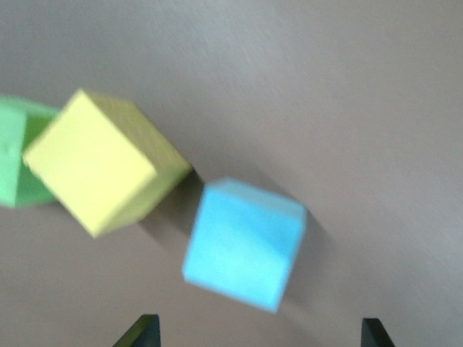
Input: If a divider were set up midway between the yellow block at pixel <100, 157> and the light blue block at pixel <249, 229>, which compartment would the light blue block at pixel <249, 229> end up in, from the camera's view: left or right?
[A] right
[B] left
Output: A
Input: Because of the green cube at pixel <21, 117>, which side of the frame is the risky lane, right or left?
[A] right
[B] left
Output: B
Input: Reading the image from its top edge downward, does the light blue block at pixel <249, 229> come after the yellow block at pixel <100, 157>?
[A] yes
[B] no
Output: A
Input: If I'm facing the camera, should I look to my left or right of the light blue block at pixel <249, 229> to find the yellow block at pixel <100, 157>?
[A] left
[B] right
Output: B
